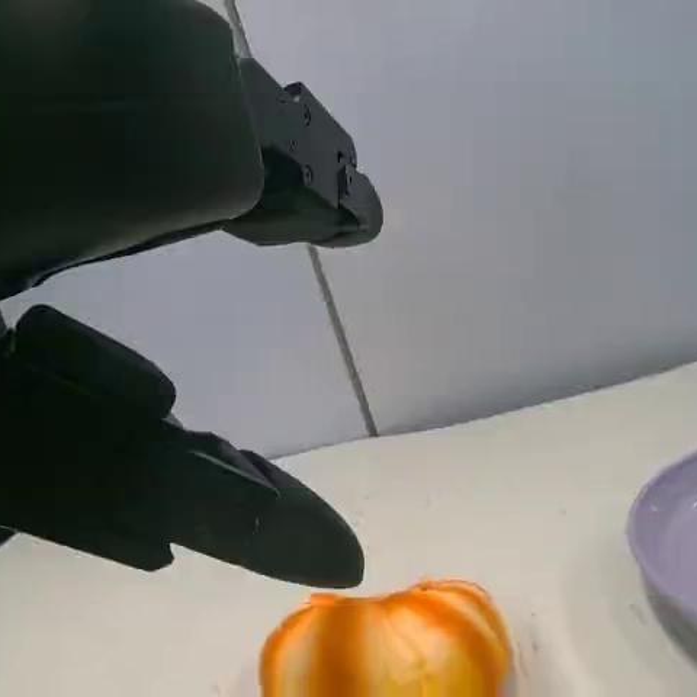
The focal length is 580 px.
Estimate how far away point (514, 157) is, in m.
0.498
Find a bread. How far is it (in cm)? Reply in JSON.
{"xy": [388, 645], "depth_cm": 22.7}
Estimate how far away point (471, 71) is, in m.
0.486
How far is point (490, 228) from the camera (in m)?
0.516
